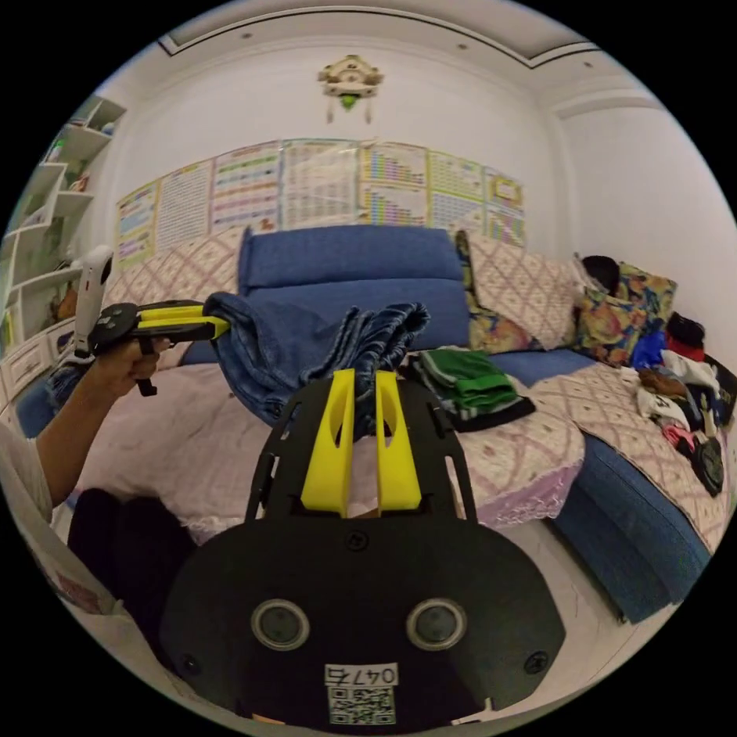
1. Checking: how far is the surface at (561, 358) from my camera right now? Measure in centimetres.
approx. 163.4 centimetres
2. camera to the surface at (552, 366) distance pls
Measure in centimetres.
approx. 151.0 centimetres
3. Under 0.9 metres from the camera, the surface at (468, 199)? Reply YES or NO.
NO
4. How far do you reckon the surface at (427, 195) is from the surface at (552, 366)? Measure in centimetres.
approx. 206.2 centimetres
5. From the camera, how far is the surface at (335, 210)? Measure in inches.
approx. 71.8 inches
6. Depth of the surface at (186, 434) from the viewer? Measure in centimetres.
approx. 74.5 centimetres
